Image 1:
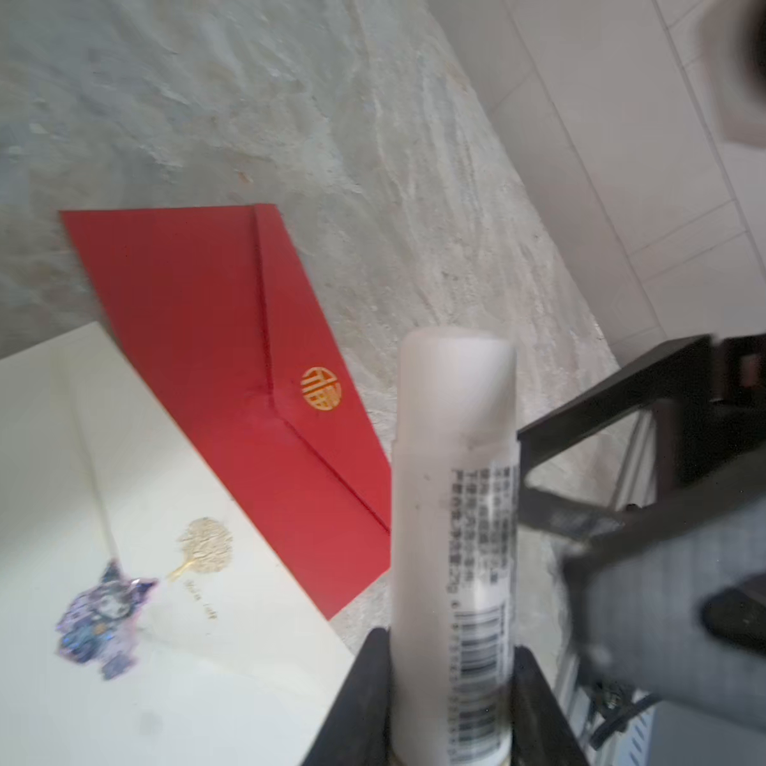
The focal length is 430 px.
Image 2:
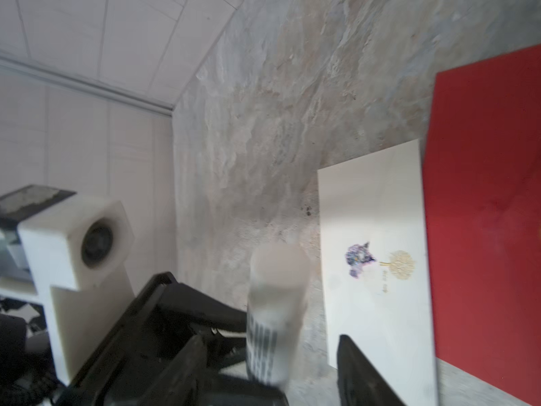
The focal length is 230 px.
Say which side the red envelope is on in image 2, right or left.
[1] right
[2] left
[1] right

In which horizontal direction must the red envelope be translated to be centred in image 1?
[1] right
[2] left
[1] right

